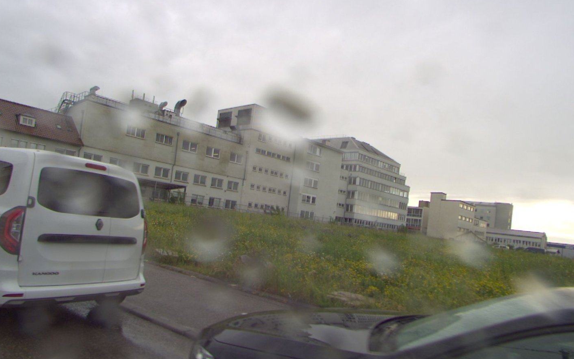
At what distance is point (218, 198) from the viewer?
6823cm

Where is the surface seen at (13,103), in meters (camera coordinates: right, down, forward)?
(-35.36, -9.39, 50.68)

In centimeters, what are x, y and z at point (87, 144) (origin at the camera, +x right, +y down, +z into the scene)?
(-2655, -445, 5221)

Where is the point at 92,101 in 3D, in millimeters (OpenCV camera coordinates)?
(-26795, -10295, 54387)

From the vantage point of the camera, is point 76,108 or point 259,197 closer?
point 76,108

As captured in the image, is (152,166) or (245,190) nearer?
(152,166)

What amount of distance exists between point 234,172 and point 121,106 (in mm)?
21379

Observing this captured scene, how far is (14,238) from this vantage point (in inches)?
140

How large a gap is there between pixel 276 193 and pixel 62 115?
39067mm

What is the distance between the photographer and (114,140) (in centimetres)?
5483

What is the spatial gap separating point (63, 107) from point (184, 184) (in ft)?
66.2

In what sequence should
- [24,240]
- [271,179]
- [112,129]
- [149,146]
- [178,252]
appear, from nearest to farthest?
[24,240] → [178,252] → [112,129] → [149,146] → [271,179]

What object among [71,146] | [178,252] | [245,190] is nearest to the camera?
[178,252]

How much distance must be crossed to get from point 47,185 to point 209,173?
63719 mm

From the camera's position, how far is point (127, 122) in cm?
5626

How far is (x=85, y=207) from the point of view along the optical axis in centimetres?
411

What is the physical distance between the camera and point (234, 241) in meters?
11.2

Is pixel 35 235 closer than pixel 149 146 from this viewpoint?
Yes

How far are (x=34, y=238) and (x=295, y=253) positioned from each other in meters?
9.15

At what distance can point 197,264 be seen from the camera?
8.91 meters

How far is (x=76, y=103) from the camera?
2220 inches

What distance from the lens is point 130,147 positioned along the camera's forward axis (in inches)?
2226

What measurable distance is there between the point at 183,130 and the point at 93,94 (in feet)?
44.8
